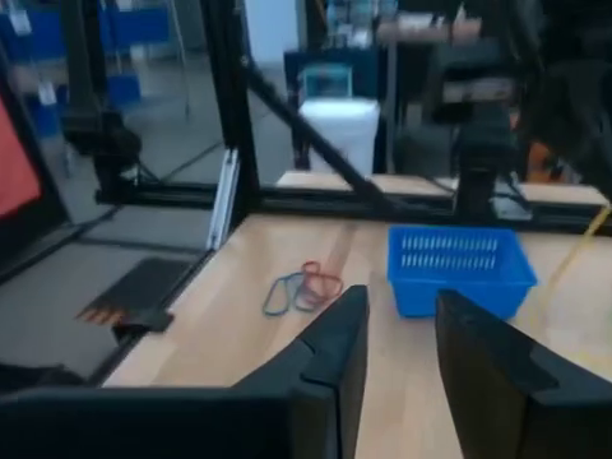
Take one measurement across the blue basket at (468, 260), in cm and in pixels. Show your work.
Actual size ≈ 16.2 cm
Edge pixels: (388, 271), (533, 273)
Apparent size = √((533 - 388)² + (273 - 271)²) = 145 px
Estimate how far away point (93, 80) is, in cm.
61.1
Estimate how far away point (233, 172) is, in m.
0.616
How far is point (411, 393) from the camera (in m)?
0.368
